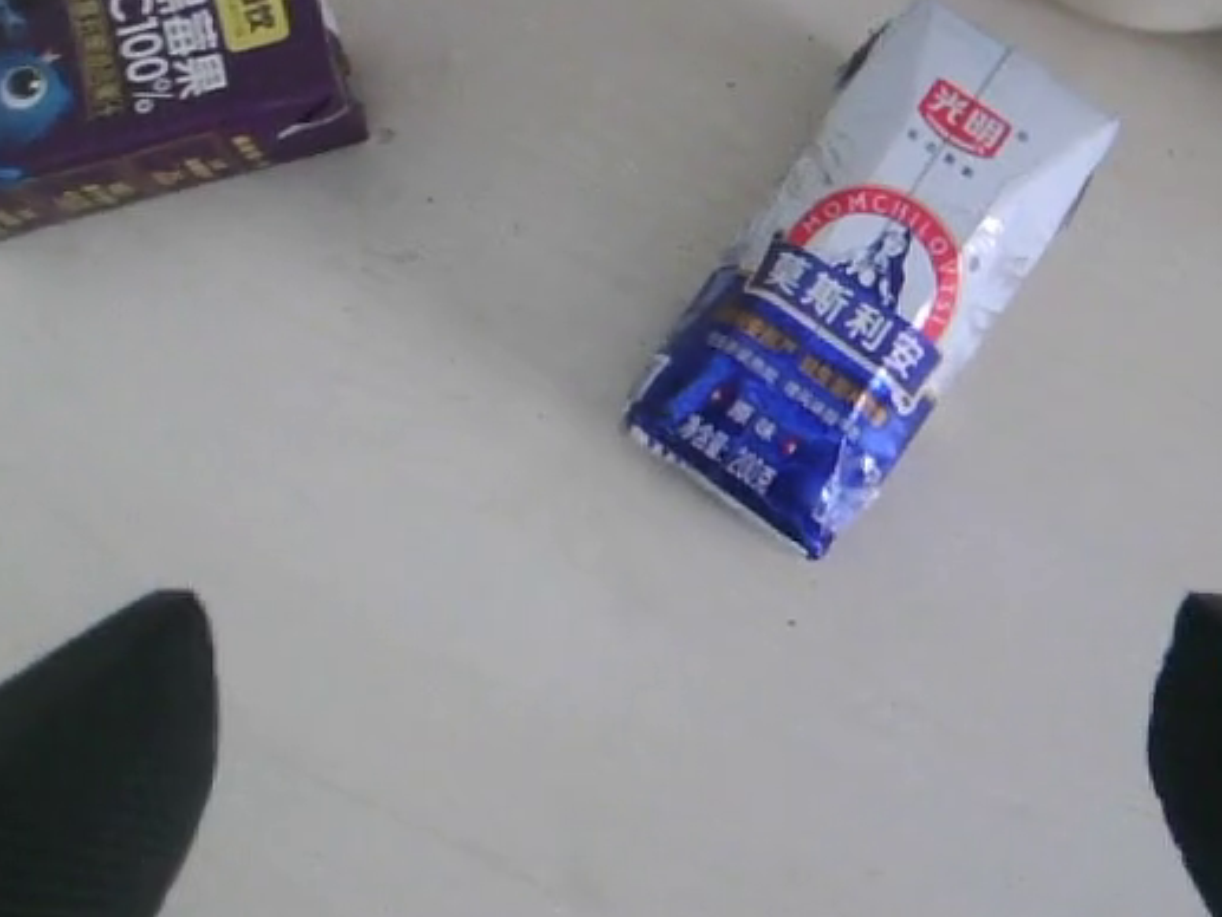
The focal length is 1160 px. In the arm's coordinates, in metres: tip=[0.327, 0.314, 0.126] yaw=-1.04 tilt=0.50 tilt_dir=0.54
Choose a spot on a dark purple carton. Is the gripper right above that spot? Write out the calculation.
Dark purple carton: at (147, 50)
Where the gripper would land: (691, 597)
Gap right in the picture ≈ -0.109 m
Gap up in the picture ≈ 0.107 m
Picture right, in the arm's axes = (cos(yaw), sin(yaw)) = (cos(-1.04), sin(-1.04)) = (0.506, -0.862)
Picture up, in the arm's axes = (-sin(yaw), cos(yaw)) = (0.862, 0.506)
Move = gap right × picture right + gap up × picture up = -0.109 × (0.506, -0.862) + 0.107 × (0.862, 0.506) = (0.037, 0.148) m
Goal = tip + move = (0.327, 0.314) + (0.037, 0.148) = (0.364, 0.462) m
Distance to move = √(0.037² + 0.148²) = 0.153 m
Lined up (within 0.02 m)? 0.153 ≥ 0.02, so no
